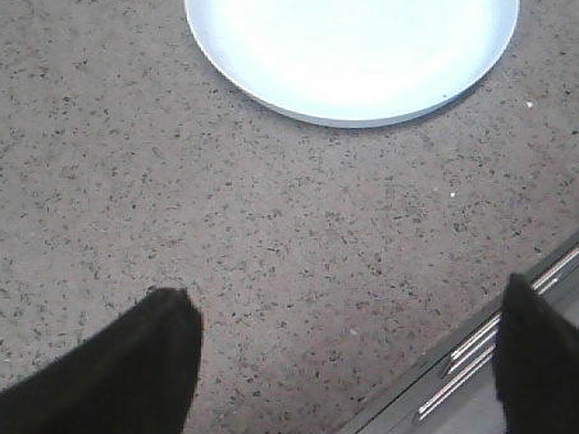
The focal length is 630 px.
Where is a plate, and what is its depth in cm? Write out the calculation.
Pixel: (350, 9)
Endpoints: (187, 20), (516, 20)
Size in the image = 516 - 187 = 329 px
Real size ~ 17.8 cm
Distance = focal length * real size / size in the image = 630 * 17.8 / 329 = 34.1 cm
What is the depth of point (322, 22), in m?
0.360
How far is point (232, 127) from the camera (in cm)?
32.6
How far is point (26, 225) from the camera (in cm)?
29.7
